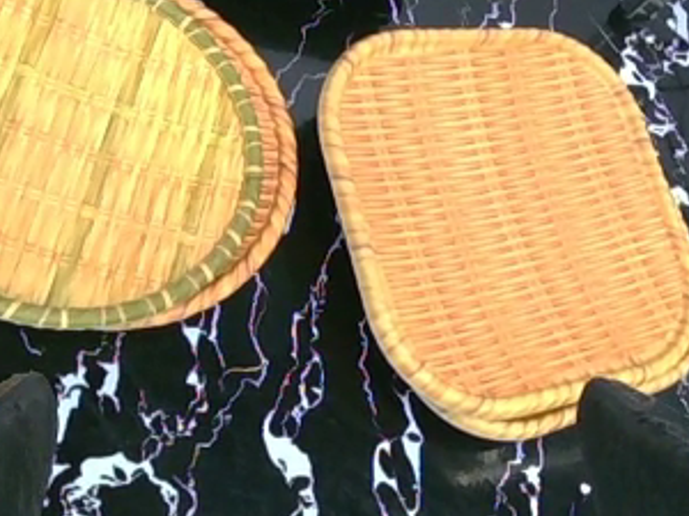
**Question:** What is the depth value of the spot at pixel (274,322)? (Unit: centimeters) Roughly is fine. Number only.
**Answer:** 42

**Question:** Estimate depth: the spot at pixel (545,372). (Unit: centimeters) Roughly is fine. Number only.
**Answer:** 43

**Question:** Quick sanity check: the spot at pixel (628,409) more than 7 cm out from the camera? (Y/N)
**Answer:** Y

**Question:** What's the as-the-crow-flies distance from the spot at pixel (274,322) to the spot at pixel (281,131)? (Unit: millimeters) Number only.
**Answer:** 91

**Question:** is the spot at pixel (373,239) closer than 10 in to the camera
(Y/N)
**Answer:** N

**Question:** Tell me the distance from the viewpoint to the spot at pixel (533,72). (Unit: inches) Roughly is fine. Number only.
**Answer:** 19

